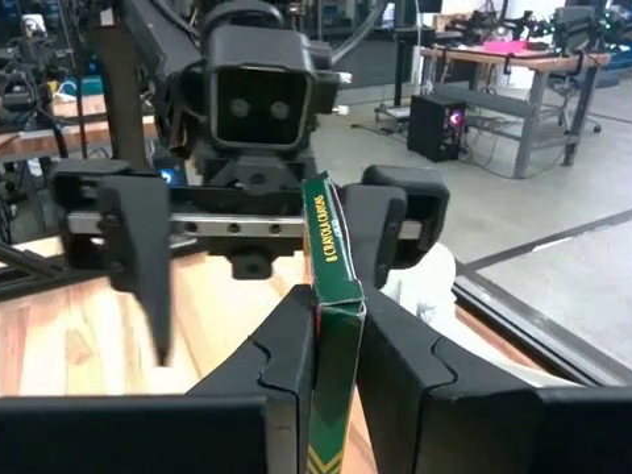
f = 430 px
Find out if the point at (462,364) is farther than 4.4 inches from the camera
Answer:
no
The point at (92,38) — depth? In inches, please. Reply in plain English.
Answer:
I'd estimate 17.7 inches.
how far away is the point at (389,421) from the camera in this shot
In inches, please. Reply in plain English.
Answer:
Close to 3.1 inches.
How far from the camera would you say the point at (412,300) is? In inches, please. Reply in plain English.
Answer:
It's roughly 18.6 inches from the lens.
